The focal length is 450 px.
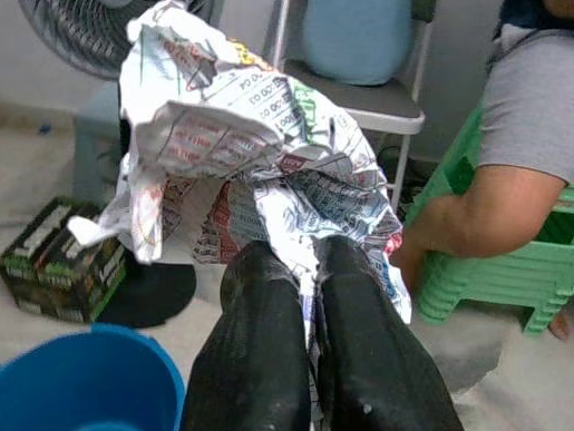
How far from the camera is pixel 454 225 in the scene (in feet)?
2.588

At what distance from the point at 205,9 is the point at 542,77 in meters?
0.537

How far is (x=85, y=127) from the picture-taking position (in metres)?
1.087

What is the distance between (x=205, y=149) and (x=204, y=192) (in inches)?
1.04

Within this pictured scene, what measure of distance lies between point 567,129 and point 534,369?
0.583 meters

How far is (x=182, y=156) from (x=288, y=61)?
130.4 cm

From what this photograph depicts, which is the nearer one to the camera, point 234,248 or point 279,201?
point 279,201

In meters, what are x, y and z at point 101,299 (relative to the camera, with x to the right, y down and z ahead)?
(-0.393, 0.178, 0.932)

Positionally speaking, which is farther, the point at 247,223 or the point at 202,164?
the point at 247,223

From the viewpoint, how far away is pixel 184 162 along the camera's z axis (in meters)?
0.085

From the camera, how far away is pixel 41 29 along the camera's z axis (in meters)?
0.587

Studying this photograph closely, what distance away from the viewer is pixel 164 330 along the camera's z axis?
3.125 ft

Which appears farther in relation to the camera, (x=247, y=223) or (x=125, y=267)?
(x=125, y=267)

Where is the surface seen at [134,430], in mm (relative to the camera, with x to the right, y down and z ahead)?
(-269, 379, 766)

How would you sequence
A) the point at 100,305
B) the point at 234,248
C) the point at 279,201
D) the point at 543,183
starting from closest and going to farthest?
the point at 279,201 → the point at 234,248 → the point at 543,183 → the point at 100,305

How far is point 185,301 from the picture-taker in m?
1.004

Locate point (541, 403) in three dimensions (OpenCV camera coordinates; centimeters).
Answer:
(52.7, 39.2, 95.2)

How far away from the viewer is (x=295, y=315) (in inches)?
2.63

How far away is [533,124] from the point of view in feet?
2.390

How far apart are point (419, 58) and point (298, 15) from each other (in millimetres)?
353

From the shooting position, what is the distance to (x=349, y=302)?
2.71 inches

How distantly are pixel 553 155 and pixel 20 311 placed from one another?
1028mm

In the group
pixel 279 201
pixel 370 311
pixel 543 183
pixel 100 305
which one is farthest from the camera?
pixel 100 305
